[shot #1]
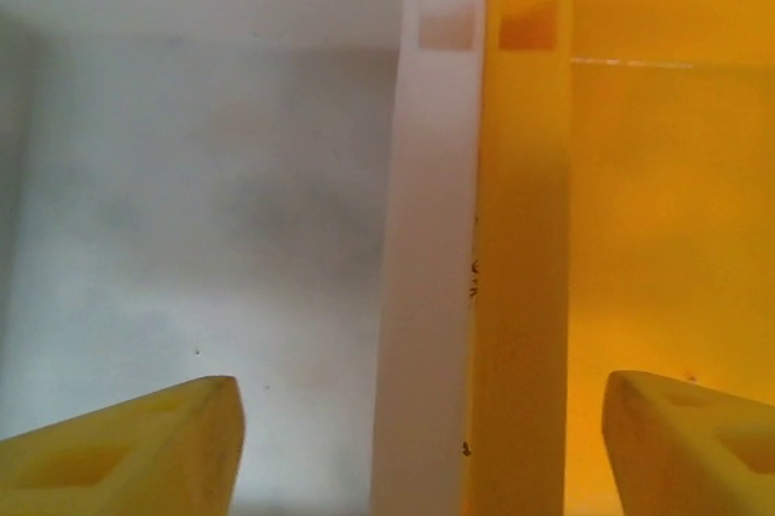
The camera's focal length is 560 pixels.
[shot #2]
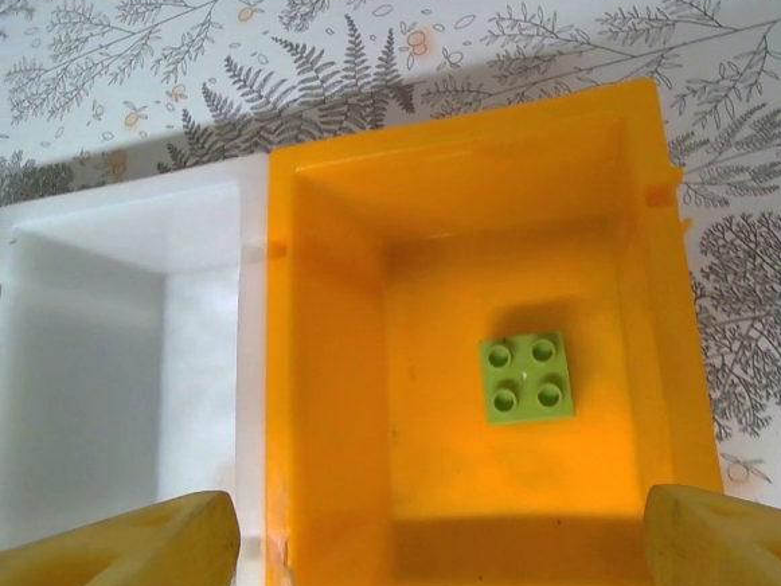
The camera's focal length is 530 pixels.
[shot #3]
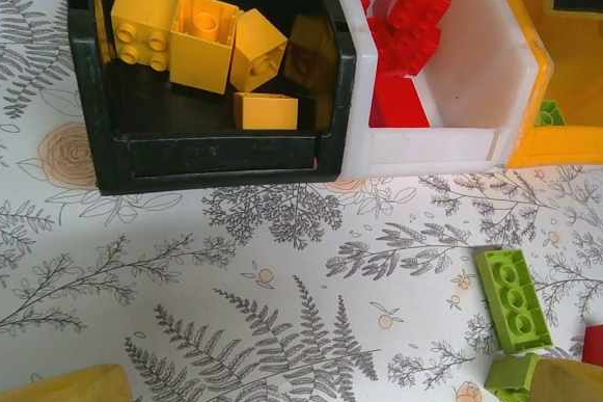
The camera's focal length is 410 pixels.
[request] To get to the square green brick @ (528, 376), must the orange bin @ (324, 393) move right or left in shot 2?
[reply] Right
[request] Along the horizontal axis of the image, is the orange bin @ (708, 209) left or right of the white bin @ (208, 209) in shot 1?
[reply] Right
